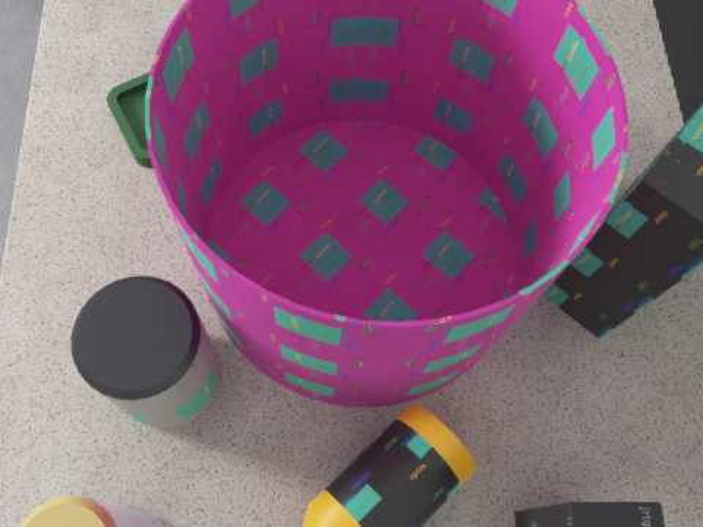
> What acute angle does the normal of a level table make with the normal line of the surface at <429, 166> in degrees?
0
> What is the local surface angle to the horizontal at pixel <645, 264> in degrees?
90
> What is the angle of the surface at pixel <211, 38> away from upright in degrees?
0
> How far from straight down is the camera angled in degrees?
22
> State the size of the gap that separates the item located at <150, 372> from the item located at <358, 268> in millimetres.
12
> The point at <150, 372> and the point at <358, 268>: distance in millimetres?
195
